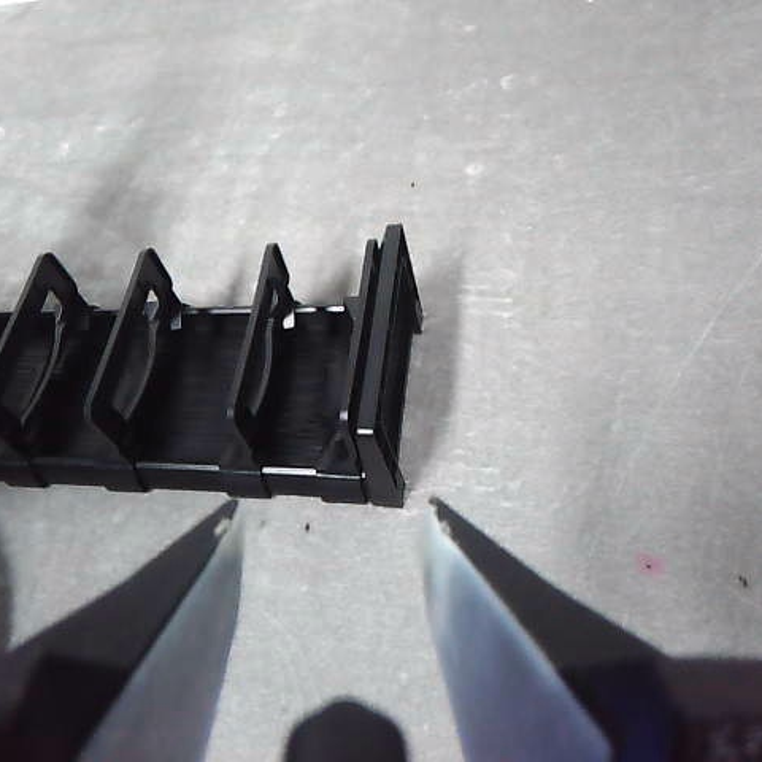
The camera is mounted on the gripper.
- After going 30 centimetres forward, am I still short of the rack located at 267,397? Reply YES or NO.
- NO.
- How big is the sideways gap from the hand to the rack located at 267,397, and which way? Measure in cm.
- 3.6 centimetres to the left.
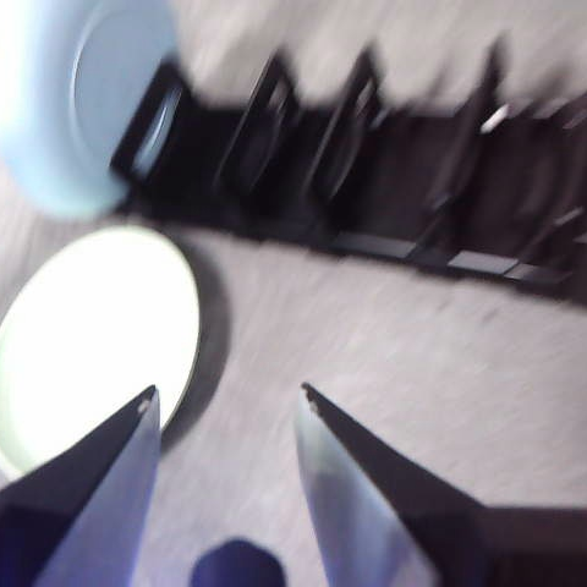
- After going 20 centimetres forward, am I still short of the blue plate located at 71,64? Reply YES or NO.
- YES.
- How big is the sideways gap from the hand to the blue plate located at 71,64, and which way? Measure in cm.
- 10.1 centimetres to the left.
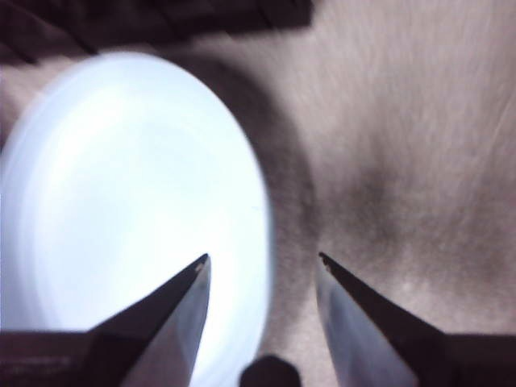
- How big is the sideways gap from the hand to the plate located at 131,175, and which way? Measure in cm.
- 7.9 centimetres to the left.
